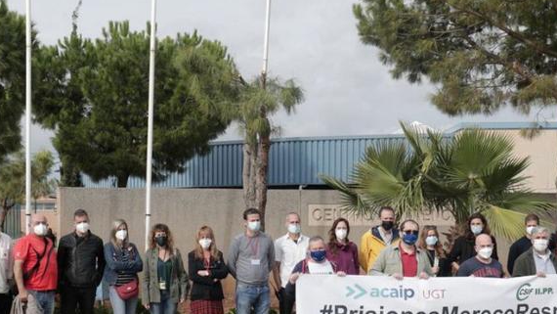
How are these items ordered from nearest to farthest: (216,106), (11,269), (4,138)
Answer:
(11,269) → (216,106) → (4,138)

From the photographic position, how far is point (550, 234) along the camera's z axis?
9.33m

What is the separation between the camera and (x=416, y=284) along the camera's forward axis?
299 inches

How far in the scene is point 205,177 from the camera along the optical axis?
76.0ft

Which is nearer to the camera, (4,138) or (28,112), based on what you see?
(28,112)

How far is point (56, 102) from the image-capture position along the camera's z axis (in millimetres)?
21382

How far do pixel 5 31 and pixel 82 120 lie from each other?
4.30 m

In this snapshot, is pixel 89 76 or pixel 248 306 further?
pixel 89 76

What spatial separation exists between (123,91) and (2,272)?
1375cm

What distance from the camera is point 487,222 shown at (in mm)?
9892

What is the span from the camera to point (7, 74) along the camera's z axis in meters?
18.0

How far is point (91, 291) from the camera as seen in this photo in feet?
26.4

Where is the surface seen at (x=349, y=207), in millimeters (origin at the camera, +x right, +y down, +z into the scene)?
(1066, 781, 11002)

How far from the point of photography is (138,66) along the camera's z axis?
20.9 m

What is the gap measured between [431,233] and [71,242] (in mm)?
4367

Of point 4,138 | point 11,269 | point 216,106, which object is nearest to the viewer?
point 11,269

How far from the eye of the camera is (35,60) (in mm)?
20646

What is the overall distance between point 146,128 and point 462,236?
12769 millimetres

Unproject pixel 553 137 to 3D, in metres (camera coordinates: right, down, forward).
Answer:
(8.84, -0.62, 23.91)

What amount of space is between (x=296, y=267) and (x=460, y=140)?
3.63 m

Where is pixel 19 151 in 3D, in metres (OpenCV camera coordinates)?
(-7.95, -0.18, 21.16)

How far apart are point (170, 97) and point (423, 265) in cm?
1418

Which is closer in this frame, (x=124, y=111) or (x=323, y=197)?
(x=323, y=197)
